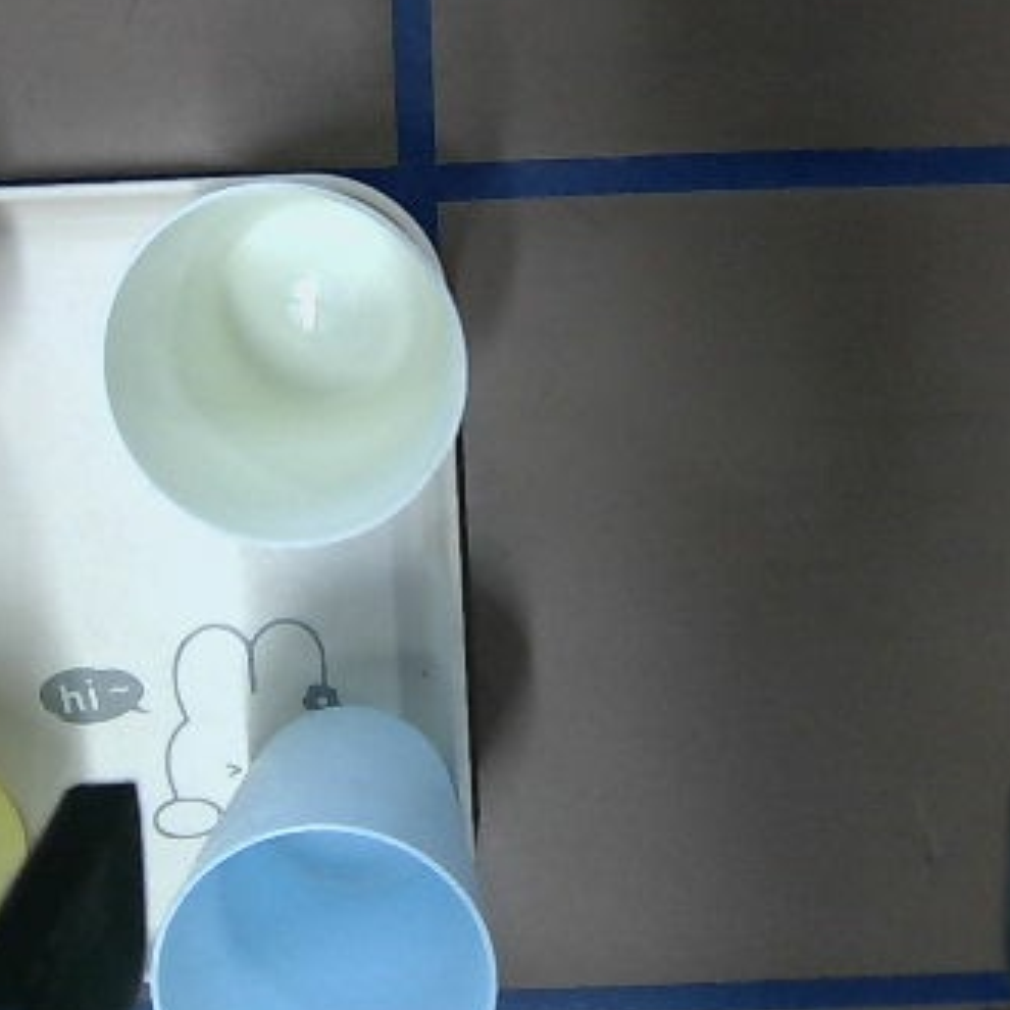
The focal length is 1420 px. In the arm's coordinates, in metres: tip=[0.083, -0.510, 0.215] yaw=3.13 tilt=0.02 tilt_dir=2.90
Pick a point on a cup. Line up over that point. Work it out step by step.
Cup: pixel (325, 907)
Spot straight below the gripper: (515, 413)
Gap right in the image ≈ -0.054 m
Gap up in the image ≈ -0.133 m
Image right, in the arm's axes = (cos(yaw), sin(yaw)) = (cos(3.13), sin(3.13)) = (-1.000, 0.012)
Image up, in the arm's axes = (-sin(yaw), cos(yaw)) = (-0.012, -1.000)
Move = gap right × image right + gap up × image up = -0.054 × (-1.000, 0.012) + (-0.133) × (-0.012, -1.000) = (0.056, 0.132) m
New position = tip + move = (0.083, -0.510) + (0.056, 0.132) = (0.139, -0.378) m
Length of the move = √(0.056² + 0.132²) = 0.143 m
Lined up already (within 0.02 m)? 0.143 ≥ 0.02, so no
